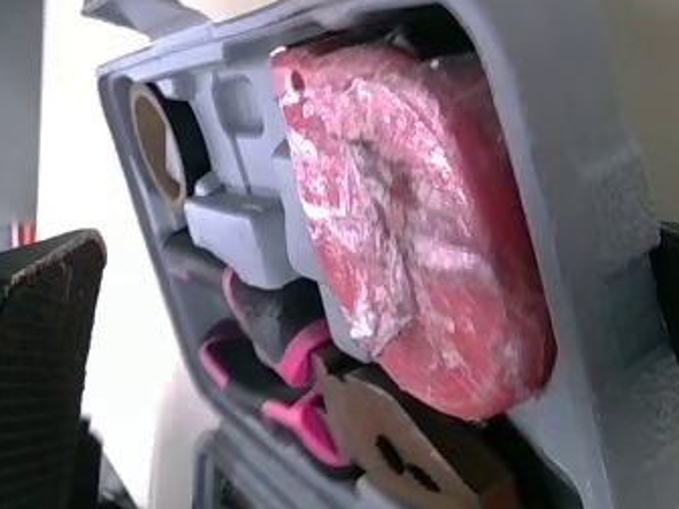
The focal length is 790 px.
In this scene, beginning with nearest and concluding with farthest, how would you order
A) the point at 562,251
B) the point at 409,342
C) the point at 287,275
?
the point at 562,251 → the point at 409,342 → the point at 287,275

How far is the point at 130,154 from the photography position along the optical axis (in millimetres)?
226

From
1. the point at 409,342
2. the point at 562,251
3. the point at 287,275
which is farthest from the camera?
the point at 287,275

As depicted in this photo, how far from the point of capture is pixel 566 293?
3.37 inches

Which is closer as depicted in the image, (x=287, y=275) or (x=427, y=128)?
(x=427, y=128)

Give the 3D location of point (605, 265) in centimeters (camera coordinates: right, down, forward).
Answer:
(2.9, 0.1, 8.8)

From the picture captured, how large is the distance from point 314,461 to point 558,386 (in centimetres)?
11.2

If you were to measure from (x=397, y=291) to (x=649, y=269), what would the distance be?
36 millimetres

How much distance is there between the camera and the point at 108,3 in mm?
161

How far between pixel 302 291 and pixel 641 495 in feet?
0.353

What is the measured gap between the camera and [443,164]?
0.094 metres

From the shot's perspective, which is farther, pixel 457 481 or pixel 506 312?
pixel 457 481

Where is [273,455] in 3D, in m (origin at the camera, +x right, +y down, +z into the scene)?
(-0.017, 0.052, 0.209)

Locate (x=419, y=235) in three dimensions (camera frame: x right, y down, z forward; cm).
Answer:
(1.0, -0.3, 10.4)

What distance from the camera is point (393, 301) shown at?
0.384ft

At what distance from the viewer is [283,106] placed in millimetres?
131

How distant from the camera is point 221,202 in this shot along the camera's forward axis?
19.6cm

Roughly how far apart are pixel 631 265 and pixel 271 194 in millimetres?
108

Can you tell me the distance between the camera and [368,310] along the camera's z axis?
0.124 meters

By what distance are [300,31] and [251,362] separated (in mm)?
126

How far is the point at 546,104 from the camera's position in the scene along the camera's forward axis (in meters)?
0.082
